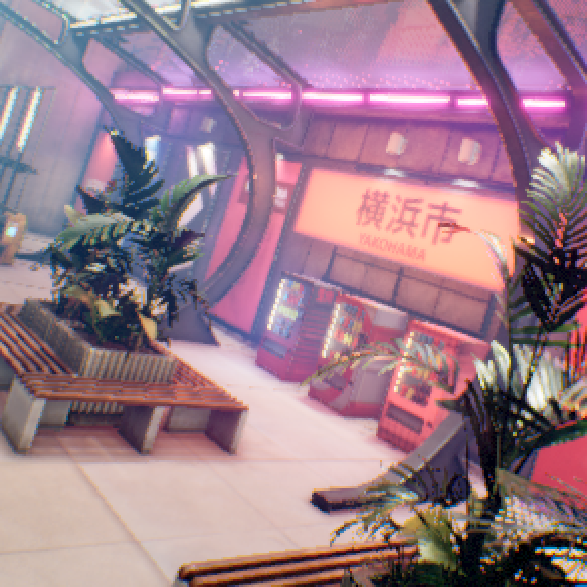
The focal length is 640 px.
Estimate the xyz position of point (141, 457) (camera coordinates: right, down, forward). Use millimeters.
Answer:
(-1632, 1746, 7578)

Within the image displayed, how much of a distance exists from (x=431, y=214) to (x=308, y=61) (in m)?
23.4

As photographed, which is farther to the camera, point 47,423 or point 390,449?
point 390,449

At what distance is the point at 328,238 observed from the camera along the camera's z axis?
14086 mm

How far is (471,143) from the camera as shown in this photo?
11.3 meters

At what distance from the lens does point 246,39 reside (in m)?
13.1

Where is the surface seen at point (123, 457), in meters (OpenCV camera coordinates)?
(-1.80, 1.71, 7.44)

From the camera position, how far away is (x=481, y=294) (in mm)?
11189

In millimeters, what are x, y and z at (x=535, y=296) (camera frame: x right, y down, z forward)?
(1425, 5, 3682)

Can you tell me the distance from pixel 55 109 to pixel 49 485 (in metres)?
22.2

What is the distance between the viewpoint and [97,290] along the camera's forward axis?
29.3 feet

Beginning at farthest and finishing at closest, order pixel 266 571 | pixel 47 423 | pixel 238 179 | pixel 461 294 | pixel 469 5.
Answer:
pixel 238 179 > pixel 461 294 > pixel 47 423 > pixel 469 5 > pixel 266 571

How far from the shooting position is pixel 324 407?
1210cm

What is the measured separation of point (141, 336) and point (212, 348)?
5697mm

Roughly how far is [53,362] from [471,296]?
6.85 metres

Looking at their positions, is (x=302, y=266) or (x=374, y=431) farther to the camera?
(x=302, y=266)

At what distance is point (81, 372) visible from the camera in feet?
25.7

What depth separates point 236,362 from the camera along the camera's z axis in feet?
44.6

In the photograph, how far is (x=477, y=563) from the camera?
407cm

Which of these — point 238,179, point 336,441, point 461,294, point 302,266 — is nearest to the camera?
point 336,441

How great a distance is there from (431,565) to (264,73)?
625 inches

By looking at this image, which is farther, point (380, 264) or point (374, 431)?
point (380, 264)

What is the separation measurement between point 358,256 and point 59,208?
1698cm
